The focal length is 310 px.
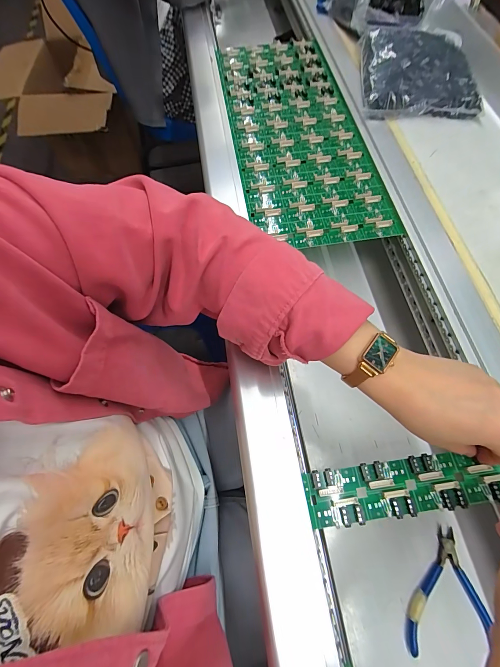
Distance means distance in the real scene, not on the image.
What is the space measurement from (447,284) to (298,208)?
195 millimetres

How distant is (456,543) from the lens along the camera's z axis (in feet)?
1.081

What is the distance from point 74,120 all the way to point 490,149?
1.419 m

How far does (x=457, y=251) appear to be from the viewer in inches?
13.93

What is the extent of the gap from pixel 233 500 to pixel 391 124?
0.585 meters

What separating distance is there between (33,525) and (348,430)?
0.326 m

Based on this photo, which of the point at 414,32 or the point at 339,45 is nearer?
the point at 414,32

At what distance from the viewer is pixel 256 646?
36.1 centimetres

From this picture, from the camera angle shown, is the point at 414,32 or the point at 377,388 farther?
the point at 414,32

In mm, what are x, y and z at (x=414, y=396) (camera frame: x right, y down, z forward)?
(117, 45, 221)

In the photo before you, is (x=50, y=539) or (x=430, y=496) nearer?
(x=50, y=539)

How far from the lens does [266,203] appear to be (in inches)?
15.77

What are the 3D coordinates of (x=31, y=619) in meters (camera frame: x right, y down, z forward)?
(-0.118, 0.155, 0.168)

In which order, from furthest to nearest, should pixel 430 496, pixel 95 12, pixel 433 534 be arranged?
pixel 95 12
pixel 433 534
pixel 430 496

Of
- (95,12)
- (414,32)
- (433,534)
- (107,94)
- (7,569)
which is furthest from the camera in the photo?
(107,94)

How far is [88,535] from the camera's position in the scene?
200 millimetres

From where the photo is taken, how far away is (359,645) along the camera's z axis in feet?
0.986

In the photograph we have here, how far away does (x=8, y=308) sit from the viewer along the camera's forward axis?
0.165 meters

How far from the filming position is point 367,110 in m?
0.448

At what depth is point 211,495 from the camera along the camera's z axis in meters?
0.386

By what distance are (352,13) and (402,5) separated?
0.344ft

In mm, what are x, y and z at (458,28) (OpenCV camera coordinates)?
(319, -466, 475)

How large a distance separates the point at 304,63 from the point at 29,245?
1.916 ft
